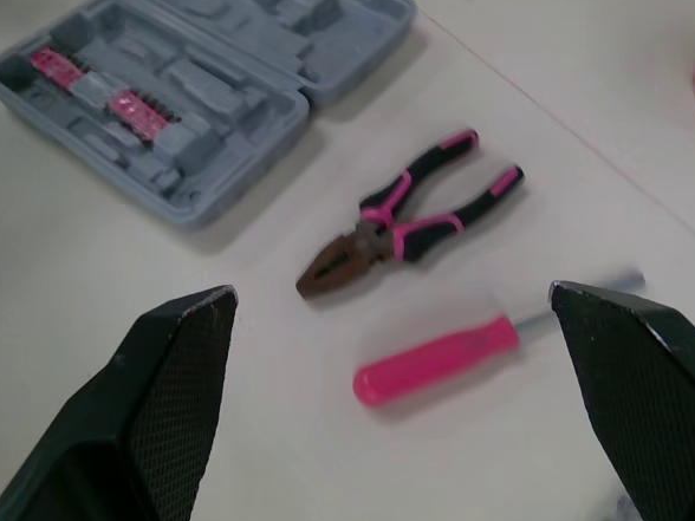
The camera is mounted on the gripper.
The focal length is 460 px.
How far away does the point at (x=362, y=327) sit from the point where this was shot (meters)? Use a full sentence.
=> The depth of the point at (x=362, y=327) is 0.243 metres.
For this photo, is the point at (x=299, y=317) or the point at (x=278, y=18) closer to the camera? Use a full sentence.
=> Comparing the point at (x=299, y=317) and the point at (x=278, y=18), the smaller distance from the camera belongs to the point at (x=299, y=317).
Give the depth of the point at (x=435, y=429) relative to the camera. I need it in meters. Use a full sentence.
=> In camera coordinates, the point at (x=435, y=429) has a depth of 0.219 metres.
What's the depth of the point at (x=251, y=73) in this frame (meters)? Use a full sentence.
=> From the viewpoint of this photo, the point at (x=251, y=73) is 0.313 metres away.
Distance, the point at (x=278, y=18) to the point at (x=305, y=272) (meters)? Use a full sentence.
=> Taking depth into account, the point at (x=278, y=18) and the point at (x=305, y=272) are 0.219 metres apart.
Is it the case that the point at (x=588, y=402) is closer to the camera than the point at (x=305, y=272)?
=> yes
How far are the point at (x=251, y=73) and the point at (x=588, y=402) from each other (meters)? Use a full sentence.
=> The 3D distance between the point at (x=251, y=73) and the point at (x=588, y=402) comes to 0.294 metres.
